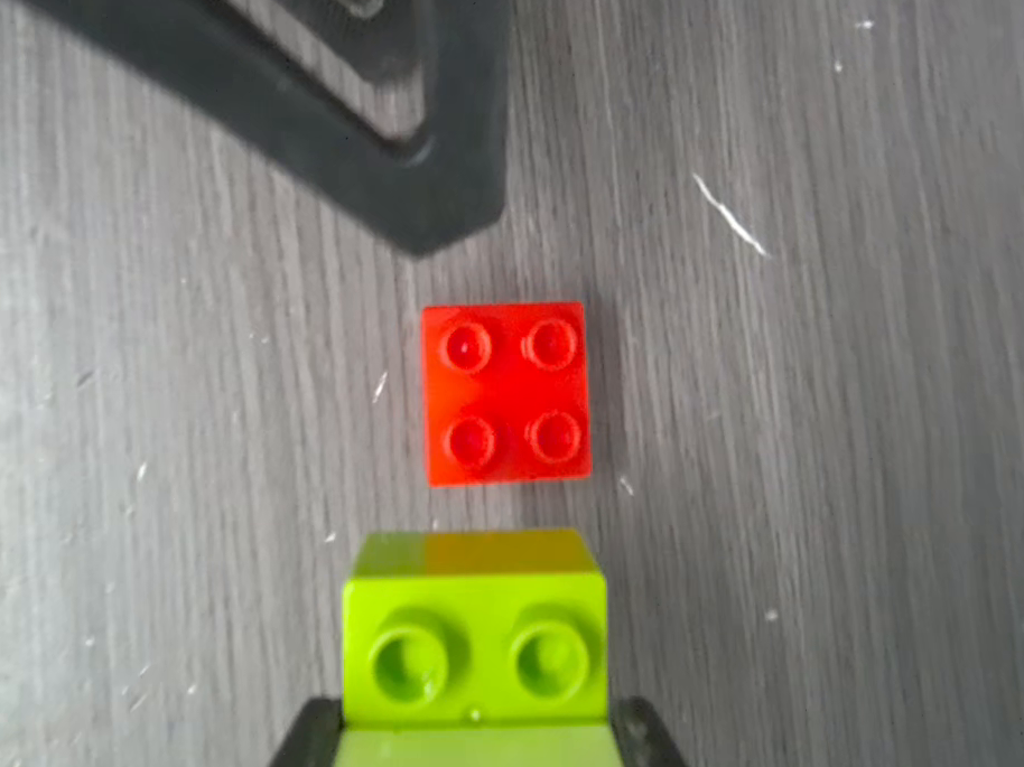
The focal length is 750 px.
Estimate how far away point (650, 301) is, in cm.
16.7
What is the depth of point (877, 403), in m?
0.173
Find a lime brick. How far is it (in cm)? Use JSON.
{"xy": [473, 616], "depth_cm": 8.8}
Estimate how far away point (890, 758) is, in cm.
16.7
